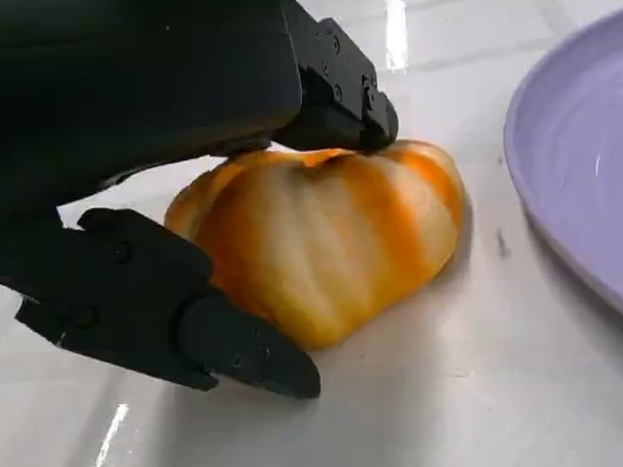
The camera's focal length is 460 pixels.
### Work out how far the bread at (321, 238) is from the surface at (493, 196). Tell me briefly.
Around 8.2 centimetres, point to point.

